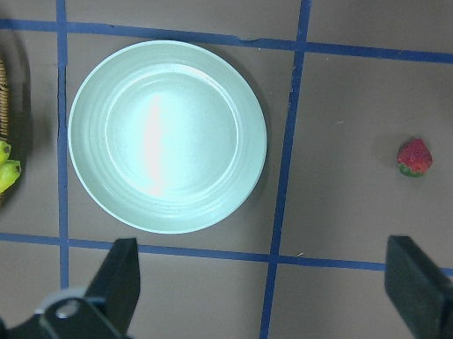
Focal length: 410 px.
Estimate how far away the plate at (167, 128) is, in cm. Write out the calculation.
Actual span ~ 19.6 cm
Edges: (69, 137), (266, 137)
Apparent span = 266 - 69 = 197 px
Distance = focal length * actual span / apparent span = 410 * 19.6 / 197 = 40.8 cm
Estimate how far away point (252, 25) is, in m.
0.41
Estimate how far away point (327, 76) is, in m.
0.42
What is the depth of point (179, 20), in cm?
40.5
